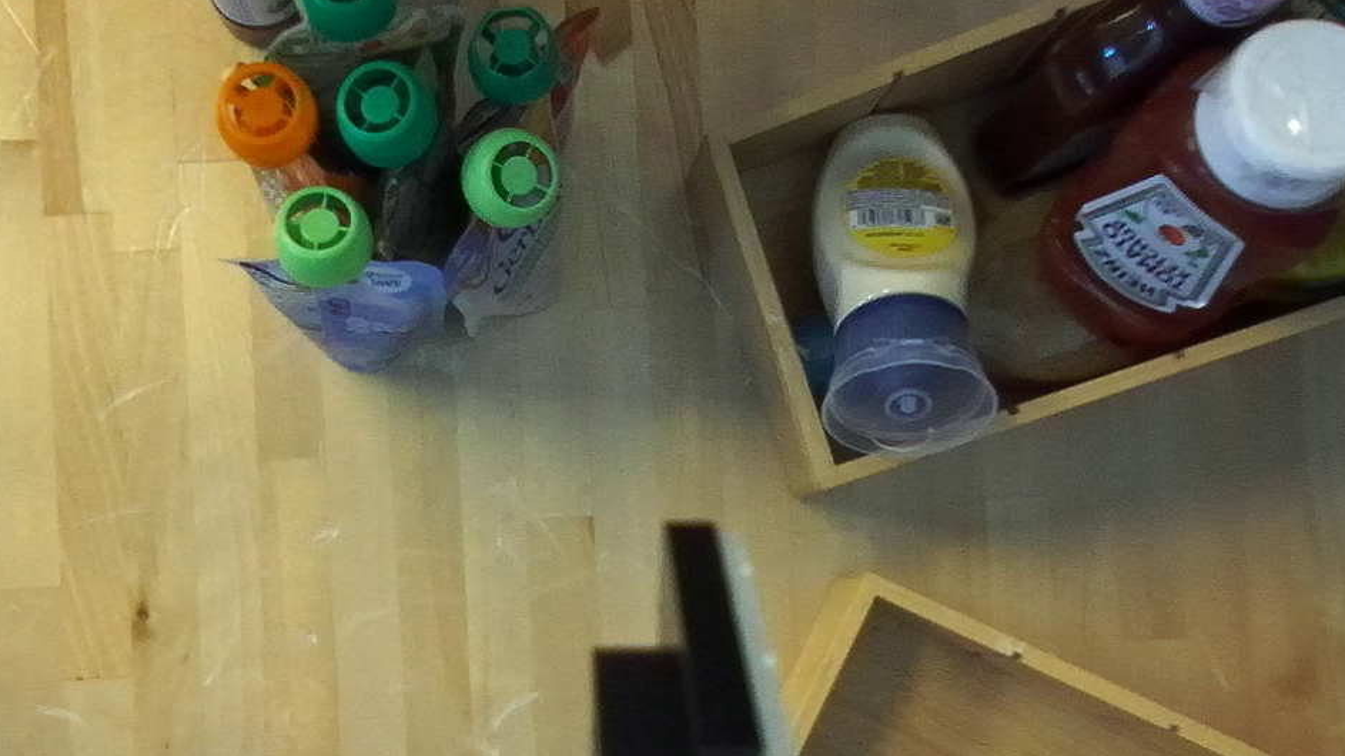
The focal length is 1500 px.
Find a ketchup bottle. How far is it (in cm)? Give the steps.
Position in the image: (1197, 211)
Opposite edges: (1143, 105), (1301, 258)
Span in pixels = √((1301 - 1143)² + (258 - 105)²) = 220 px
True span ≈ 7.2 cm
Depth = focal length × true span / span in pixels = 1500 × 7.2 / 220 = 49.1 cm
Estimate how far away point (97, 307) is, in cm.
63.4
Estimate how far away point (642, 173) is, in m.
0.643
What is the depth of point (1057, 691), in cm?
63.8
